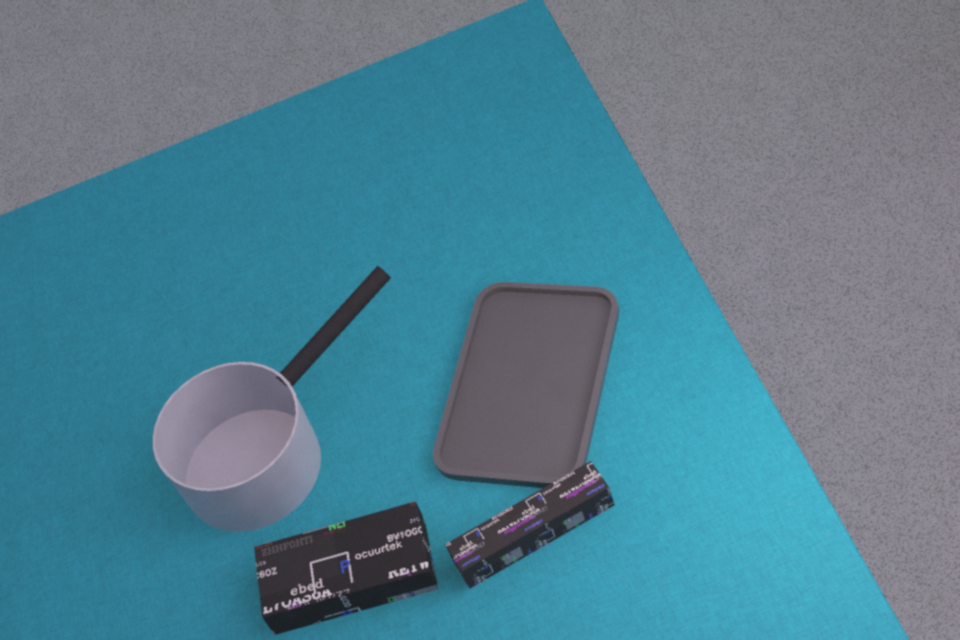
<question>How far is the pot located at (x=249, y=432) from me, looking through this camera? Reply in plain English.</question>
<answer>6.5 feet, roughly.</answer>
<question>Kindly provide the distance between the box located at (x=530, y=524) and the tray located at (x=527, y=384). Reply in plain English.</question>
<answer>Around 0.7 feet, point to point.</answer>
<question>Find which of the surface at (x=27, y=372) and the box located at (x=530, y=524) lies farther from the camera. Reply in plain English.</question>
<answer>The surface at (x=27, y=372) is further away.</answer>
